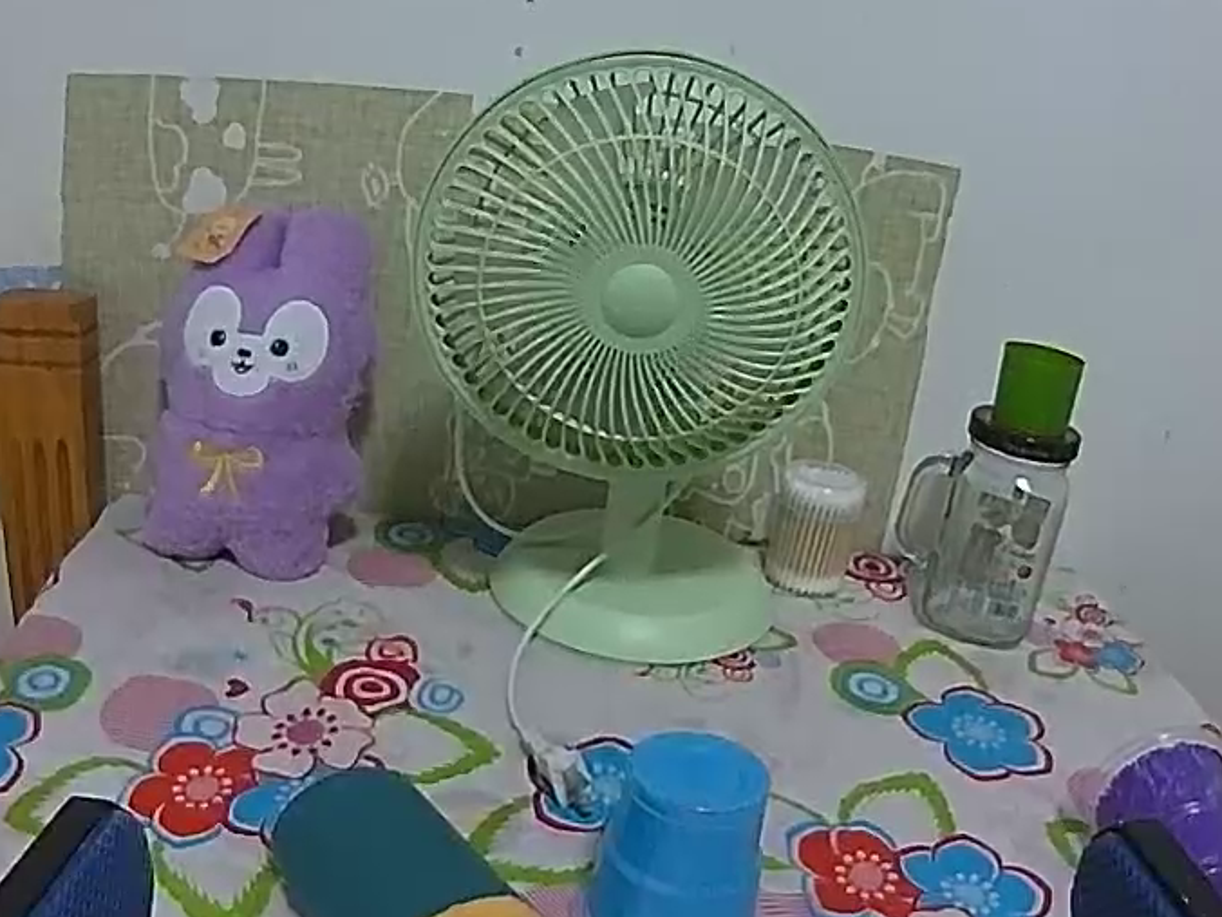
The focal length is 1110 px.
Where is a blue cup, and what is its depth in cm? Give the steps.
Pixel: (678, 856)
Edges: (601, 842), (760, 863)
Span in pixels = sqrt((760 - 601)^2 + (863 - 842)^2) = 160 px
Actual span ≈ 6.0 cm
Distance = focal length * actual span / span in pixels = 1110 * 6.0 / 160 = 41.6 cm
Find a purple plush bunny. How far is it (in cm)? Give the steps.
Pixel: (255, 393)
Edges: (242, 568), (286, 207)
Span in pixels = sqrt((286 - 242)^2 + (568 - 207)^2) = 364 px
Actual span ≈ 22.6 cm
Distance = focal length * actual span / span in pixels = 1110 * 22.6 / 364 = 68.9 cm
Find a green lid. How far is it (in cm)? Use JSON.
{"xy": [1038, 391], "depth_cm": 63.8}
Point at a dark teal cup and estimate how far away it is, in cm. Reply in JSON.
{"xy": [405, 908], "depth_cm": 34.6}
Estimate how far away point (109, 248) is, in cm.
68.2
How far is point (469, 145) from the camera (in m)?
0.500
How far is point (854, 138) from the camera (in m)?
0.701
